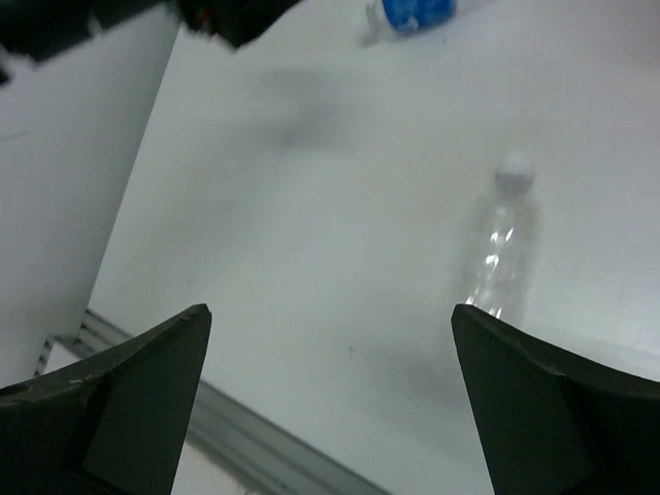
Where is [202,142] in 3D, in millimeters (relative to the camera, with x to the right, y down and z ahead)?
(-220, -179, 672)

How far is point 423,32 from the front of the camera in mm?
490

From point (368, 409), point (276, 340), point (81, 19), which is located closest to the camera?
point (81, 19)

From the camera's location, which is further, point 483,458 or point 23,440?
point 483,458

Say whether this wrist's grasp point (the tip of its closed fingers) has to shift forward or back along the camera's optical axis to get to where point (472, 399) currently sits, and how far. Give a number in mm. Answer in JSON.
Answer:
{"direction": "back", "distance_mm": 19}

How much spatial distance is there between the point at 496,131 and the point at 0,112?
0.79 meters

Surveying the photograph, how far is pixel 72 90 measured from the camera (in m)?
0.76

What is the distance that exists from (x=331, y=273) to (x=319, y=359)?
10.0 centimetres

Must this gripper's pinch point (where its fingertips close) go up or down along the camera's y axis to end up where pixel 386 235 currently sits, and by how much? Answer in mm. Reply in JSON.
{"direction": "up", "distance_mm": 40}

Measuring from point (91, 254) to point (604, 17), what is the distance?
922 mm

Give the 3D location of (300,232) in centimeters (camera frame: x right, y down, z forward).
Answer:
(-4.4, -2.3, 52.1)

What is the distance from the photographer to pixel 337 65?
21.71 inches

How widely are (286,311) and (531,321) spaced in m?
0.28

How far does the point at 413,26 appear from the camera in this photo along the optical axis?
474 millimetres

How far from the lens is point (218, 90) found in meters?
0.68

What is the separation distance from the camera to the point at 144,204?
2.370 feet

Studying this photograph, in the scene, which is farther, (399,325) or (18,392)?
(399,325)

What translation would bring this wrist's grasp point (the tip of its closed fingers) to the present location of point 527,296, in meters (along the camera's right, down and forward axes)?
(0.177, 0.019, 0.218)

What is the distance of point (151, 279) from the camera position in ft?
2.18

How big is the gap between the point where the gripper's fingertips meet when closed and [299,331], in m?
0.35

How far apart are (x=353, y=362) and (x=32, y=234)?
679mm

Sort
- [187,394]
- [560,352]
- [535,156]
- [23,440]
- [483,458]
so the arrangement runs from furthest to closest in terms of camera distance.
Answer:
[535,156] > [483,458] > [187,394] > [560,352] > [23,440]

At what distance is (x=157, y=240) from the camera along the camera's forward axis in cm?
67.8

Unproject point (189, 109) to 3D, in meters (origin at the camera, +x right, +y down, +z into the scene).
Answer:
(-0.258, -0.249, 0.714)

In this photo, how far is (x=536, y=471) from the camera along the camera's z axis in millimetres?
89

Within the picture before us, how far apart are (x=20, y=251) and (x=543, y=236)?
859 mm

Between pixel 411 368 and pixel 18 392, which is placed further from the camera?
pixel 411 368
